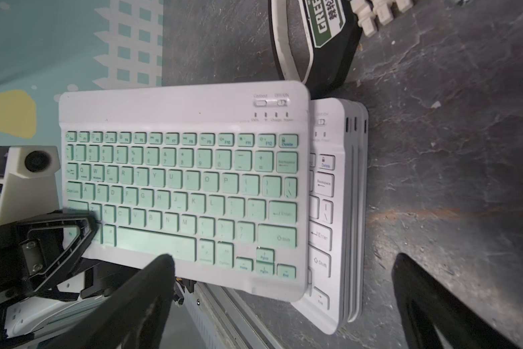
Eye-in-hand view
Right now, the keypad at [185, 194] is 120 mm from the gripper tips.
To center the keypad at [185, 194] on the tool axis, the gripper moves 81 mm left and 28 mm down.
